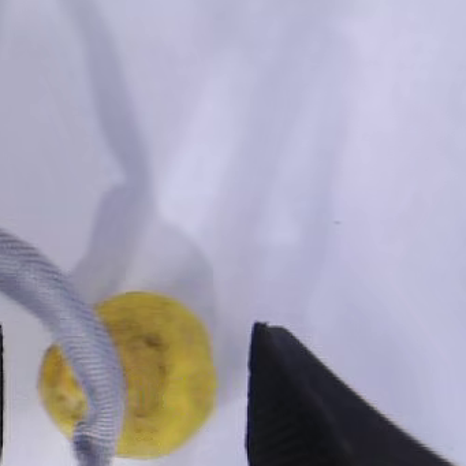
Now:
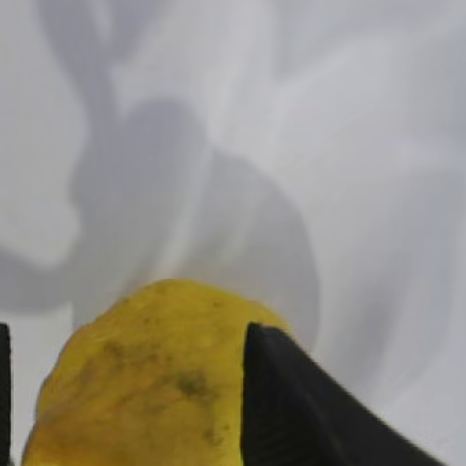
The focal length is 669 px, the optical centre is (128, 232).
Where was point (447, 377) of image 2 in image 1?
[381, 387]
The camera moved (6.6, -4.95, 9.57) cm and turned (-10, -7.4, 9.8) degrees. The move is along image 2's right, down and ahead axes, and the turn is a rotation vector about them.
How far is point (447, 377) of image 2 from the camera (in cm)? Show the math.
Match in image 1: (381, 387)
Lens distortion: small
With the camera's turn undone = (381, 387) rotated by (10, 7.4, -9.8) degrees = (493, 219)
Parallax in y = 219 - 377 = -158 px
Pixels from centre = 219 - 232 = -13 px
Depth = (focal length · move down - pixels from centre · move ahead) / parallax = (669 · (-4.95) - (-13) · 9.57) / (-158) = (-3311.55 - (-124.41)) / (-158) = -3187.14 / (-158) = 20.2 cm
